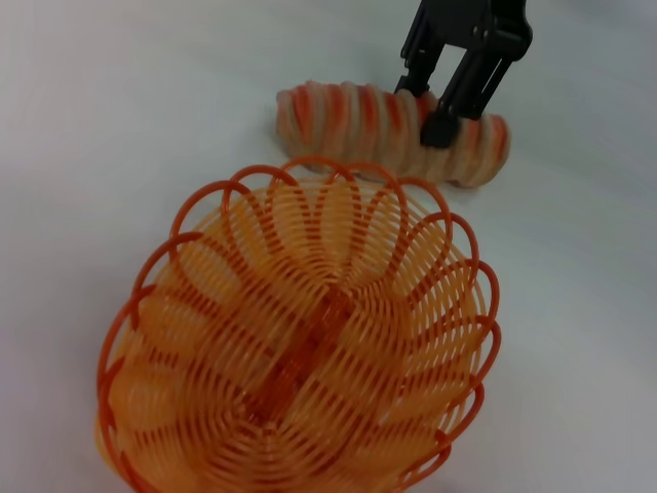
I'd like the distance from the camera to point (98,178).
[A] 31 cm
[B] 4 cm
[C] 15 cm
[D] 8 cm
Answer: A
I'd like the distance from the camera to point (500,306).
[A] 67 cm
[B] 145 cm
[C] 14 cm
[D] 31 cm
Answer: D
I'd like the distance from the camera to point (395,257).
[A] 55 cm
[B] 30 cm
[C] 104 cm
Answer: B
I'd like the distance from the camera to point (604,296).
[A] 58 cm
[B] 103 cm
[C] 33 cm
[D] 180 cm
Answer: C
